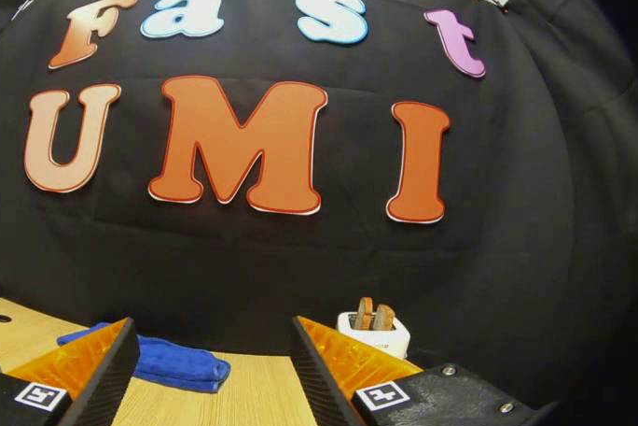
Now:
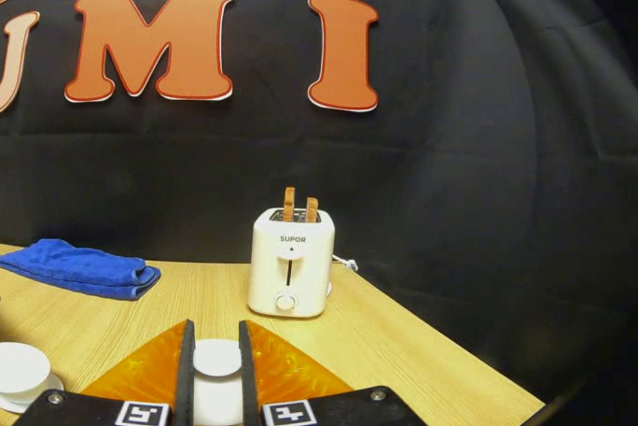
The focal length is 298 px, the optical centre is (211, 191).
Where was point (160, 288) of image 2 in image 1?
[234, 381]
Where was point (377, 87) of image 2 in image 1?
[444, 197]
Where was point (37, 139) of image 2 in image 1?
[111, 226]
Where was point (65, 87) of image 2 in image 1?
[150, 181]
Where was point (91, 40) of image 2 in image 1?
[180, 134]
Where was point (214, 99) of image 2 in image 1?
[302, 213]
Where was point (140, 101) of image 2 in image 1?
[228, 208]
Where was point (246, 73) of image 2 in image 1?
[333, 184]
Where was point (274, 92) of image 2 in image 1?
[355, 204]
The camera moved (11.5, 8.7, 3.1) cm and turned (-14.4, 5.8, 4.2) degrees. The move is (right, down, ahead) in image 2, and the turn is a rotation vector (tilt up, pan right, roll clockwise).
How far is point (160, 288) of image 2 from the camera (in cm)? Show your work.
Same point in image 1: (234, 381)
Lens distortion: too large to triangulate
Depth by eye ≈ 53.5 cm
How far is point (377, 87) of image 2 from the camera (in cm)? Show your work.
Same point in image 1: (444, 197)
Lens distortion: too large to triangulate
Depth by eye ≈ 50.2 cm
